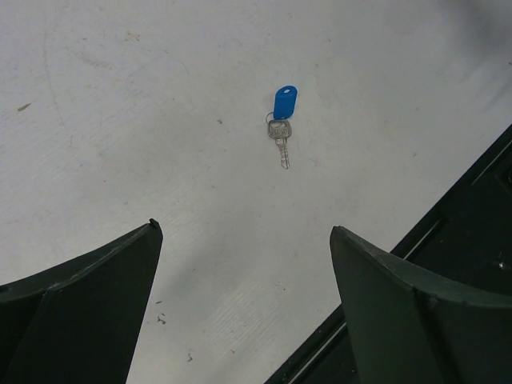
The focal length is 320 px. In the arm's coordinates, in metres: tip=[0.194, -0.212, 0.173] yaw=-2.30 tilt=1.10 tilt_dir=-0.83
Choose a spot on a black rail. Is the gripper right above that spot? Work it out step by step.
Black rail: pixel (472, 209)
Where the gripper would land: (219, 245)
Error right in the image ~ 0.291 m
Error up in the image ~ 0.047 m
Image right, in the arm's axes = (cos(yaw), sin(yaw)) = (cos(-2.30), sin(-2.30)) = (-0.666, -0.746)
Image up, in the arm's axes = (-sin(yaw), cos(yaw)) = (0.746, -0.666)
Move = error right * image right + error up * image up = 0.291 * (-0.666, -0.746) + 0.047 * (0.746, -0.666) = (-0.159, -0.248) m
Target = tip + move = (0.194, -0.212) + (-0.159, -0.248) = (0.035, -0.460) m
Length of the move = sqrt((-0.159)**2 + (-0.248)**2) = 0.295 m
Lined up (within 0.02 m)? 0.295 >= 0.02, so no
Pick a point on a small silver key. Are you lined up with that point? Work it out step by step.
Small silver key: pixel (280, 142)
Where the gripper would land: (219, 245)
Error right in the image ~ 0.061 m
Error up in the image ~ 0.108 m
Image right, in the arm's axes = (cos(yaw), sin(yaw)) = (cos(-2.30), sin(-2.30)) = (-0.666, -0.746)
Image up, in the arm's axes = (-sin(yaw), cos(yaw)) = (0.746, -0.666)
Move = error right * image right + error up * image up = 0.061 * (-0.666, -0.746) + 0.108 * (0.746, -0.666) = (0.040, -0.117) m
Target = tip + move = (0.194, -0.212) + (0.040, -0.117) = (0.234, -0.329) m
Length of the move = sqrt(0.040**2 + (-0.117)**2) = 0.124 m
Lined up (within 0.02 m)? 0.124 >= 0.02, so no
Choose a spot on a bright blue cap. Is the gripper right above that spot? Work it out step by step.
Bright blue cap: pixel (284, 102)
Where the gripper would land: (219, 245)
Error right in the image ~ 0.057 m
Error up in the image ~ 0.139 m
Image right, in the arm's axes = (cos(yaw), sin(yaw)) = (cos(-2.30), sin(-2.30)) = (-0.666, -0.746)
Image up, in the arm's axes = (-sin(yaw), cos(yaw)) = (0.746, -0.666)
Move = error right * image right + error up * image up = 0.057 * (-0.666, -0.746) + 0.139 * (0.746, -0.666) = (0.066, -0.135) m
Target = tip + move = (0.194, -0.212) + (0.066, -0.135) = (0.260, -0.347) m
Length of the move = sqrt(0.066**2 + (-0.135)**2) = 0.150 m
Lined up (within 0.02 m)? 0.150 >= 0.02, so no
